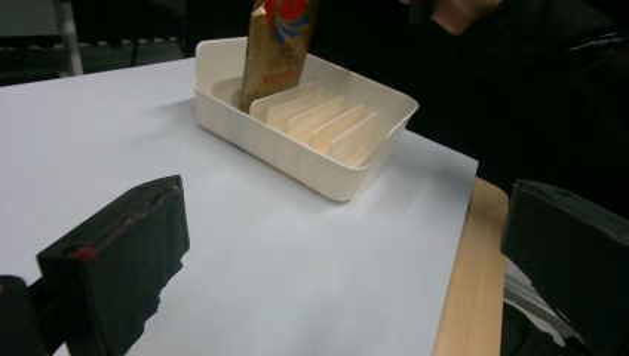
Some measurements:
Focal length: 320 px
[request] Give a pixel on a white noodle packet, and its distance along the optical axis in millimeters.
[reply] The camera can't see the white noodle packet from here.
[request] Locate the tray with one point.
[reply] (297, 160)
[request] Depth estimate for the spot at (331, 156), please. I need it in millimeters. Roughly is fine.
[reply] 325 mm
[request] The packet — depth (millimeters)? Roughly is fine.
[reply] 328 mm
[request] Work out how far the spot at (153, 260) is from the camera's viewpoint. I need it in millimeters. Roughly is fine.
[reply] 72 mm
